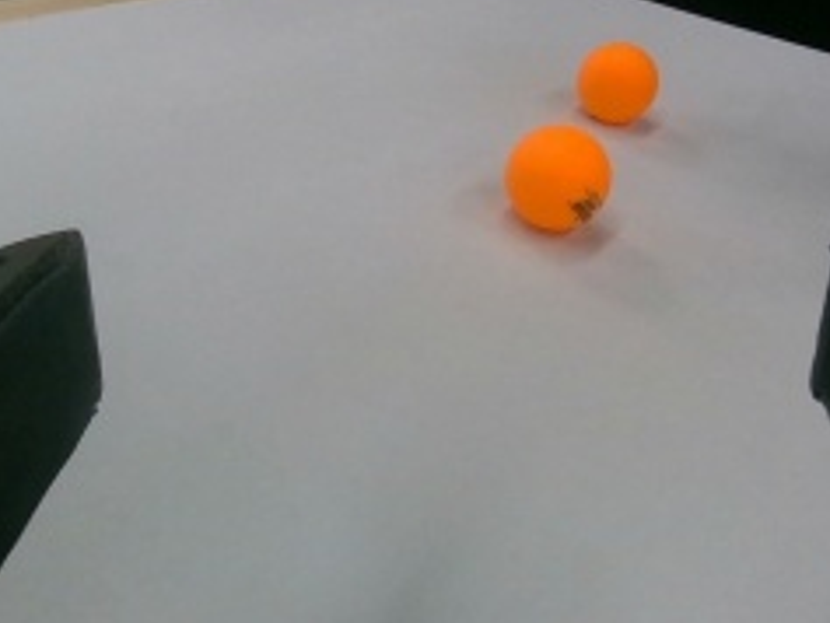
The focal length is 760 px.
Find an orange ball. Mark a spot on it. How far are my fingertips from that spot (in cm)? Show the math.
Where the fingertips would meet: pixel (443, 260), depth ≈ 11.4 cm
Orange ball: pixel (562, 162), depth ≈ 27.7 cm
Ahead = object depth − fingertip depth = 27.7 − 11.4 = 16.3 cm
Right of the fingertips ≈ 5.7 cm
Down from the fingertips ≈ -2.5 cm
Distance = √(ahead² + right² + down²) = √(16.3² + 5.7² + (-2.5)²) = 17.4 cm
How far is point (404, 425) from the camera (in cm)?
20.9
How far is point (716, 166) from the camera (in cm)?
36.0
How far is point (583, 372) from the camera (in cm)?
23.4
